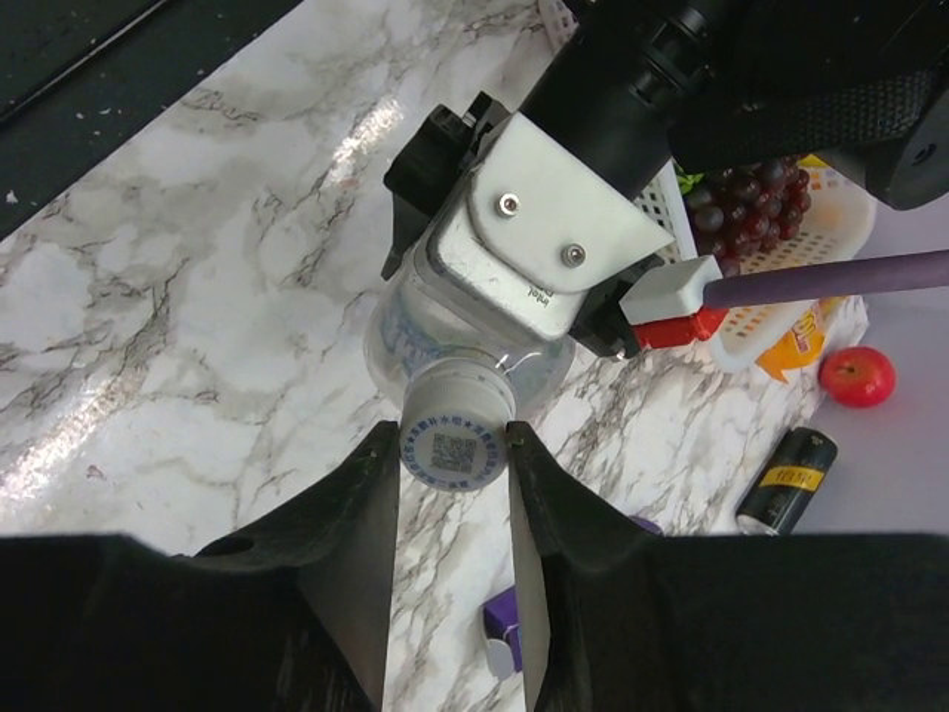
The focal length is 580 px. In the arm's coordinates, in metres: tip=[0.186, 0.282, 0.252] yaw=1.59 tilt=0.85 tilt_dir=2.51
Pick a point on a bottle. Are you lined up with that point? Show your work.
Bottle: at (460, 378)
Spot straight below the gripper: (454, 436)
Error right in the image: about 0.001 m
Error up in the image: about 0.015 m
Image right, in the arm's axes = (cos(yaw), sin(yaw)) = (cos(1.59), sin(1.59)) = (-0.019, 1.000)
Image up, in the arm's axes = (-sin(yaw), cos(yaw)) = (-1.000, -0.019)
Move = error right * image right + error up * image up = 0.001 * (-0.019, 1.000) + 0.015 * (-1.000, -0.019) = (-0.015, 0.001) m
New position = tip + move = (0.186, 0.282) + (-0.015, 0.001) = (0.171, 0.283) m
Length of the move = sqrt((-0.015)^2 + 0.001^2) = 0.015 m
Lined up (within 0.02 m)? 0.015 < 0.02, so yes
